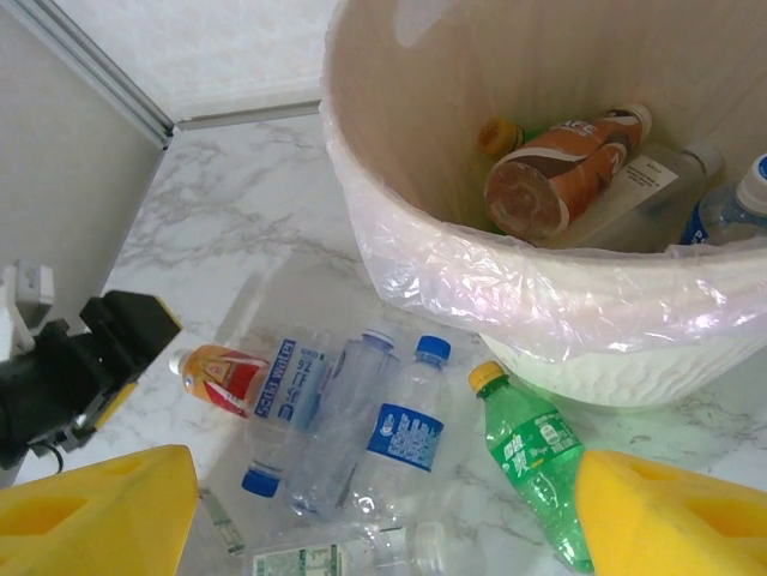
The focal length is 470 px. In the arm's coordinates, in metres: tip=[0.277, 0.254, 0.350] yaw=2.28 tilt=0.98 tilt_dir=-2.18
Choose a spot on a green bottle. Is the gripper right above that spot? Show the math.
Green bottle: at (533, 447)
Where the gripper would land: (536, 532)
Error right in the image ≈ 0.011 m
Error up in the image ≈ 0.053 m
Image right, in the arm's axes = (cos(yaw), sin(yaw)) = (cos(2.28), sin(2.28)) = (-0.651, 0.759)
Image up, in the arm's axes = (-sin(yaw), cos(yaw)) = (-0.759, -0.651)
Move = error right * image right + error up * image up = 0.011 * (-0.651, 0.759) + 0.053 * (-0.759, -0.651) = (-0.047, -0.026) m
Target = tip + move = (0.277, 0.254) + (-0.047, -0.026) = (0.230, 0.228) m
Length of the move = sqrt((-0.047)^2 + (-0.026)^2) = 0.054 m
Lined up (within 0.02 m)? 0.054 >= 0.02, so no
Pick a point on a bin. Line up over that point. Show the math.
Bin: at (608, 329)
Where the gripper would land: (536, 532)
Error right in the image ≈ 0.052 m
Error up in the image ≈ 0.047 m
Image right, in the arm's axes = (cos(yaw), sin(yaw)) = (cos(2.28), sin(2.28)) = (-0.651, 0.759)
Image up, in the arm's axes = (-sin(yaw), cos(yaw)) = (-0.759, -0.651)
Move = error right * image right + error up * image up = 0.052 * (-0.651, 0.759) + 0.047 * (-0.759, -0.651) = (-0.070, 0.009) m
Target = tip + move = (0.277, 0.254) + (-0.070, 0.009) = (0.207, 0.263) m
Length of the move = sqrt((-0.070)^2 + 0.009^2) = 0.071 m
Lined up already (within 0.02 m)? 0.071 >= 0.02, so no
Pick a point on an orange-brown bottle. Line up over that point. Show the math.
Orange-brown bottle: at (544, 185)
Where the gripper would land: (536, 532)
Error right in the image ≈ 0.047 m
Error up in the image ≈ 0.178 m
Image right, in the arm's axes = (cos(yaw), sin(yaw)) = (cos(2.28), sin(2.28)) = (-0.651, 0.759)
Image up, in the arm's axes = (-sin(yaw), cos(yaw)) = (-0.759, -0.651)
Move = error right * image right + error up * image up = 0.047 * (-0.651, 0.759) + 0.178 * (-0.759, -0.651) = (-0.166, -0.080) m
Target = tip + move = (0.277, 0.254) + (-0.166, -0.080) = (0.111, 0.174) m
Length of the move = sqrt((-0.166)^2 + (-0.080)^2) = 0.184 m
Lined up already (within 0.02 m)? 0.184 >= 0.02, so no
